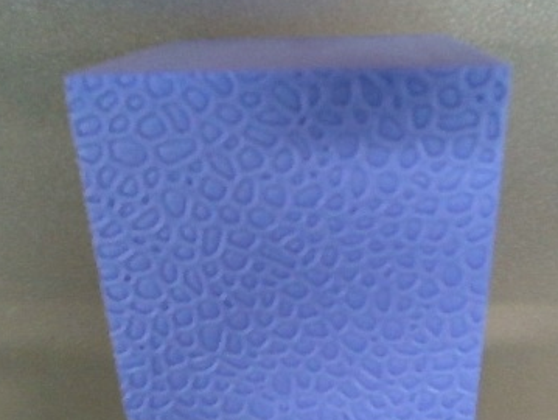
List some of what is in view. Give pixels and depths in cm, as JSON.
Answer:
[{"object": "purple block", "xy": [292, 248], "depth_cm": 8.6}]

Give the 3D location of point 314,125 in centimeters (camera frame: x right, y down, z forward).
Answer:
(0.5, -1.1, 8.0)

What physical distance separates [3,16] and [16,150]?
0.031 meters

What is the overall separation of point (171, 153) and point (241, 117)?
0.011 meters

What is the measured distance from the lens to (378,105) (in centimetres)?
7.9

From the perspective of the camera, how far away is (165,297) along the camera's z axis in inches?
3.62

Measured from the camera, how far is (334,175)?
3.24 inches

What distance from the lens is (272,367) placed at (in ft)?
0.308

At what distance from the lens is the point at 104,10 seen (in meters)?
0.141

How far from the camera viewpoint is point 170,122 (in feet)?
0.271

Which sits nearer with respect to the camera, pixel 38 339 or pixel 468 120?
pixel 468 120

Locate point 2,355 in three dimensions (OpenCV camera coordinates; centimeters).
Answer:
(-8.0, 4.2, 17.7)

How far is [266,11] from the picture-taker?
0.137 meters

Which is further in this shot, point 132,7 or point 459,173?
point 132,7

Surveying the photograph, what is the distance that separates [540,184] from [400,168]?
0.254ft

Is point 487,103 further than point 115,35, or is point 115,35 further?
point 115,35

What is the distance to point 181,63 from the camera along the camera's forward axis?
93mm

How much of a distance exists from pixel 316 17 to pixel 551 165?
0.065 metres
